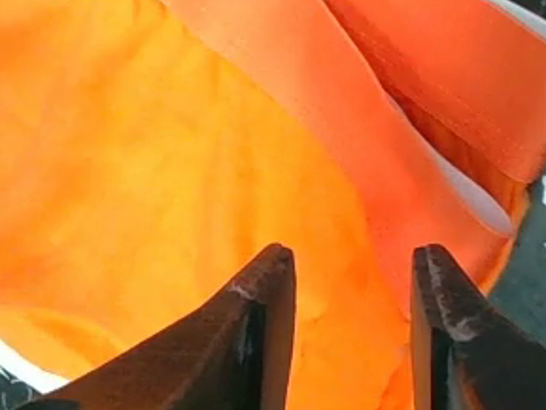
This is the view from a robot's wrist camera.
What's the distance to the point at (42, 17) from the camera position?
23.7 centimeters
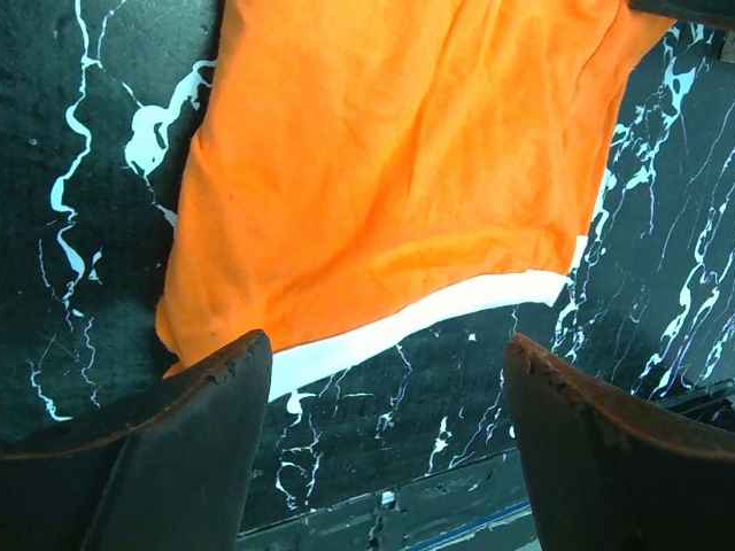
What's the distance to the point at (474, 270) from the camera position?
22.1 centimeters
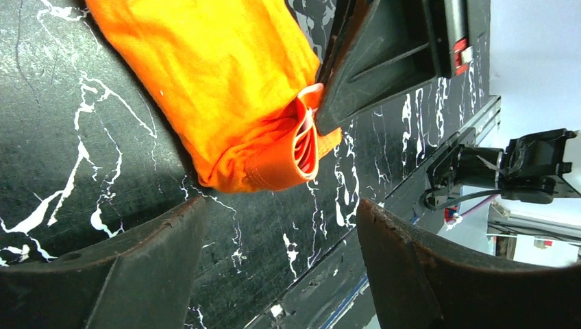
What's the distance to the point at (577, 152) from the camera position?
34.6 centimeters
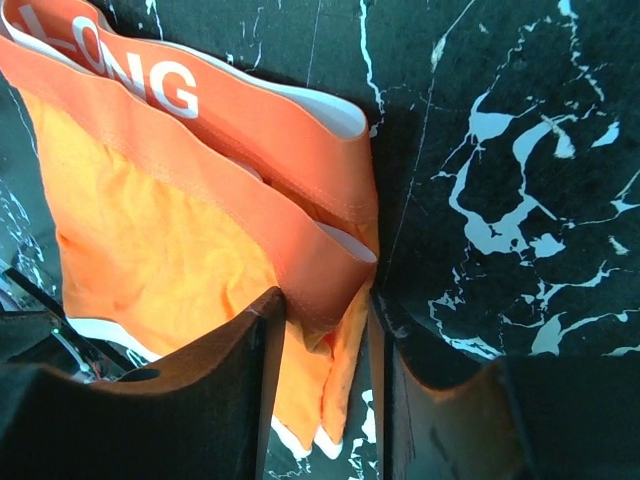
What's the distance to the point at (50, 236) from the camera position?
32.7 centimeters
